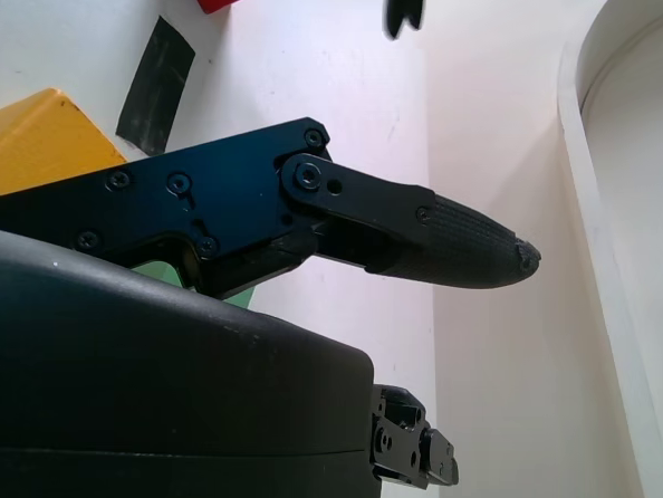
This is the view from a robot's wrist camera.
Query: camera distance: pixel (634, 97) less than pixel (297, 115)? Answer in JSON.
Result: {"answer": false}
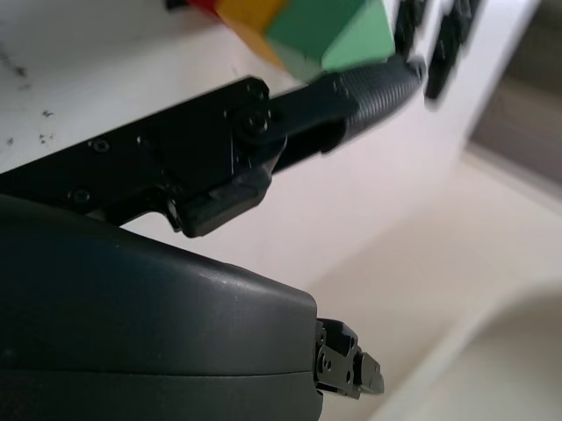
Query: camera distance: pixel (389, 149) less than pixel (535, 340)? Answer in JSON.
Result: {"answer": true}
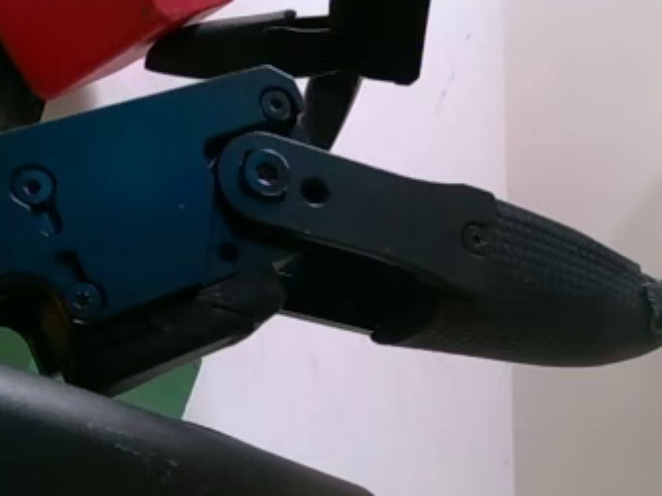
Query: camera distance: pixel (638, 192) less than pixel (392, 486)? Answer in JSON.
Result: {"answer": false}
